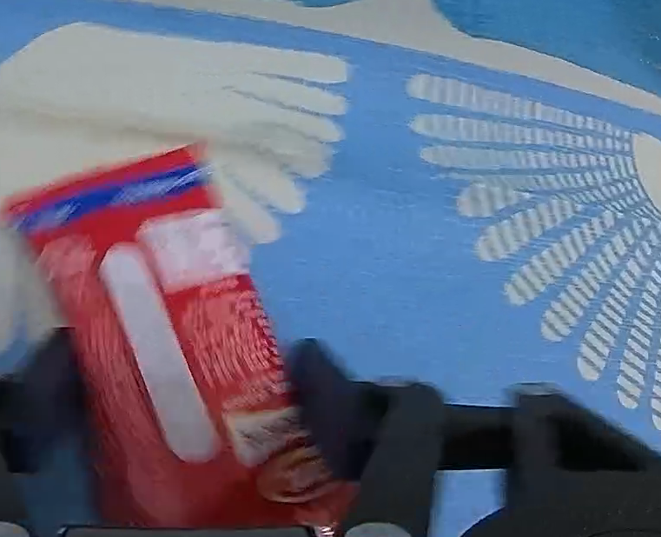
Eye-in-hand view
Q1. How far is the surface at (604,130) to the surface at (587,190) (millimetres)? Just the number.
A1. 31

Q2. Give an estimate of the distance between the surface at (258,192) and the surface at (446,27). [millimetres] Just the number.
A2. 103

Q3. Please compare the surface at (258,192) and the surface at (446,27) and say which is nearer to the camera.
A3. surface at (258,192)

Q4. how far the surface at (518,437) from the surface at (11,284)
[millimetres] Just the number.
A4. 101

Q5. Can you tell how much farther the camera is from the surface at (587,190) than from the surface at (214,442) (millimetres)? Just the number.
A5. 70

